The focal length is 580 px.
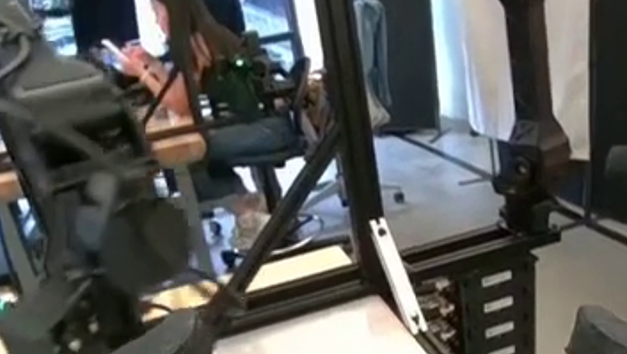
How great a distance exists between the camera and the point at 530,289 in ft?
2.67

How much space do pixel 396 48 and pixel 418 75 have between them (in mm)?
250

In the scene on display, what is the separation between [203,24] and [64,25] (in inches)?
49.40

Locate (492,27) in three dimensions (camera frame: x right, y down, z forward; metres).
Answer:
(1.022, -0.840, 3.321)

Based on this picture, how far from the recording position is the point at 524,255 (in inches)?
31.57

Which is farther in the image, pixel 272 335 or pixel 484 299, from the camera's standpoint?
pixel 484 299

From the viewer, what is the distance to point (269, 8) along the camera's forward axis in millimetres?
3878

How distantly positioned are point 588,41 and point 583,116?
1.137ft

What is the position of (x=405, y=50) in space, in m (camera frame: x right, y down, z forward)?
(0.640, -0.857, 4.037)

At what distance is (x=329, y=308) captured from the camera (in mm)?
749

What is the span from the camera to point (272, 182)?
263.0 cm

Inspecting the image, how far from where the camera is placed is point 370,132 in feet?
2.32

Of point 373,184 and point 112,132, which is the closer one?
point 112,132

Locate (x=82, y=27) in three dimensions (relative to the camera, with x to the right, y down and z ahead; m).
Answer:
(-1.141, -0.731, 2.979)

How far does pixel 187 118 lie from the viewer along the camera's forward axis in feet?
7.08

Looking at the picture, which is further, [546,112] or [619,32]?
[619,32]

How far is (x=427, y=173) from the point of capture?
3787 mm

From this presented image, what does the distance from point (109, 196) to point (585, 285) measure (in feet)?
7.71

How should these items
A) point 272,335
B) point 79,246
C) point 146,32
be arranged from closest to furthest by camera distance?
1. point 79,246
2. point 272,335
3. point 146,32

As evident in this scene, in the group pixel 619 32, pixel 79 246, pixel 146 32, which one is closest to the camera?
pixel 79 246

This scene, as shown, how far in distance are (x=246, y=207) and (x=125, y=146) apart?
219.2 cm

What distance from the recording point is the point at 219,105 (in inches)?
87.65

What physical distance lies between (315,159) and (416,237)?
2270 millimetres
